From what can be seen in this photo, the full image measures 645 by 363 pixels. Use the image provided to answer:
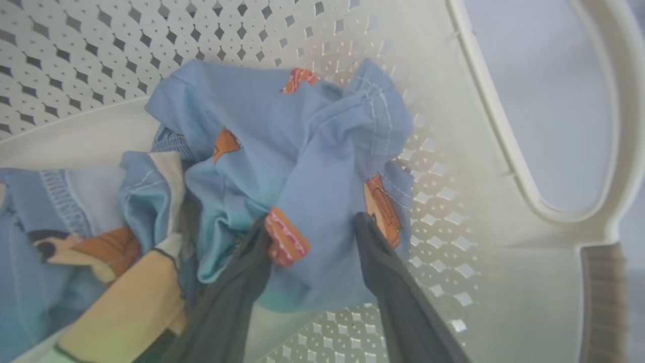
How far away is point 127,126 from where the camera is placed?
0.505 feet

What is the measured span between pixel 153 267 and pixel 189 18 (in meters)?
0.115

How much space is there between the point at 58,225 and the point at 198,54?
10.4 cm

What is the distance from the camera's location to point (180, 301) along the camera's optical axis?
0.105m

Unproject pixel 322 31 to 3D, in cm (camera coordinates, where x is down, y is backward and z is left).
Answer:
(-8.2, -12.1, 0.0)

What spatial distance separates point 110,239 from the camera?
10.0 centimetres

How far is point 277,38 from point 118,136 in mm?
118

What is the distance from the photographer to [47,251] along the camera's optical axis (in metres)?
0.086

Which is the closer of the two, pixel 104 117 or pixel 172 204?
pixel 172 204

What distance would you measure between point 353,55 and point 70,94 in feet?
0.478

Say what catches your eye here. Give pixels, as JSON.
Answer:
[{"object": "basket", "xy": [453, 226]}, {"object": "blue clothes", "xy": [302, 141]}]

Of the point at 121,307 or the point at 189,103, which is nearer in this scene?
the point at 121,307

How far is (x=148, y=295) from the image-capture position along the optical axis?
0.096 metres

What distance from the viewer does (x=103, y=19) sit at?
98mm

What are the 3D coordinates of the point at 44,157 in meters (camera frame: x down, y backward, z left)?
(-0.024, -0.139, 0.165)

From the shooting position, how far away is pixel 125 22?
0.103 m

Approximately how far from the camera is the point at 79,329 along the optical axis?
0.261ft

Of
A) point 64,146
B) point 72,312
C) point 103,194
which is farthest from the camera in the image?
point 64,146
